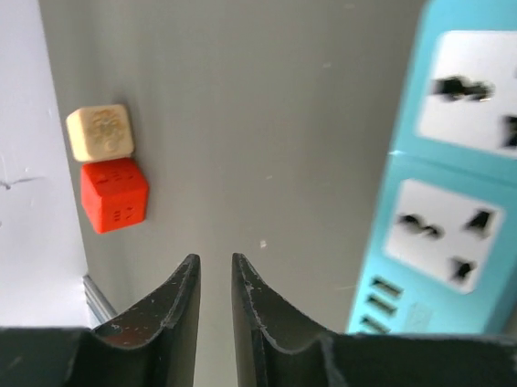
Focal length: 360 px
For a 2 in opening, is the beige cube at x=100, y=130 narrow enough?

No.

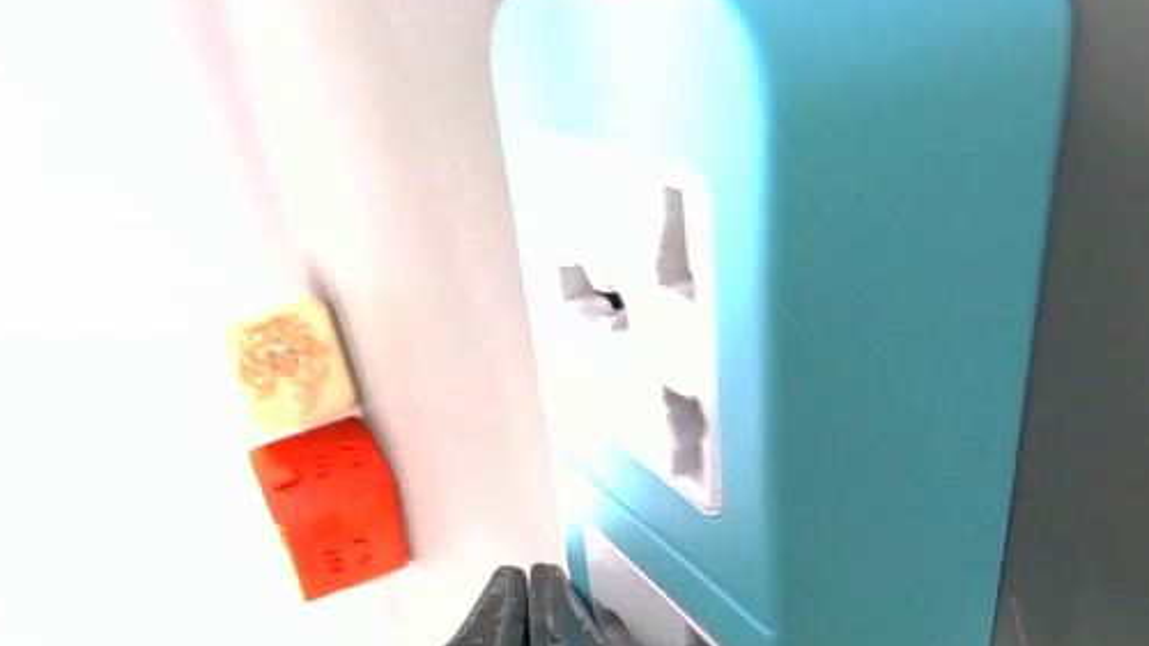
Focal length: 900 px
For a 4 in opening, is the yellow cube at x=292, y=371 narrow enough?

Yes.

